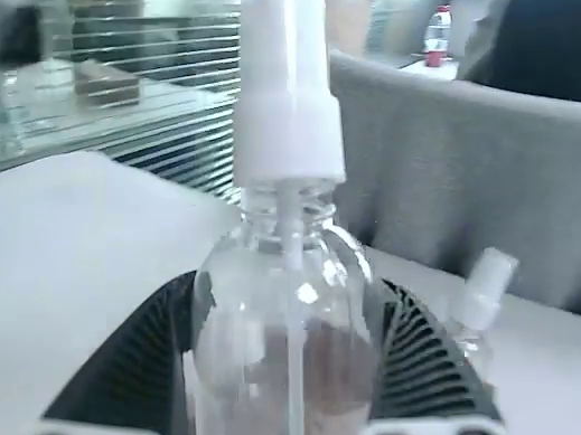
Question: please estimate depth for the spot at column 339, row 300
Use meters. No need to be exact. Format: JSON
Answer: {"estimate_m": 0.11}

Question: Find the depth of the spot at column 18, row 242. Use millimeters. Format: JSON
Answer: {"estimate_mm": 514}

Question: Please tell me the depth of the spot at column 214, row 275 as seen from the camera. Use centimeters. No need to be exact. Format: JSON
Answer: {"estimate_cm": 12}

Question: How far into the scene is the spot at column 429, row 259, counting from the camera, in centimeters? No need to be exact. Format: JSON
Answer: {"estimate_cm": 53}

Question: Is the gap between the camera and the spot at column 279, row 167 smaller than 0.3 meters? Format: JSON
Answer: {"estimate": true}

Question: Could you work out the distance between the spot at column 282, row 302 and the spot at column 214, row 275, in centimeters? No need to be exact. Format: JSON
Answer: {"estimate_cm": 2}

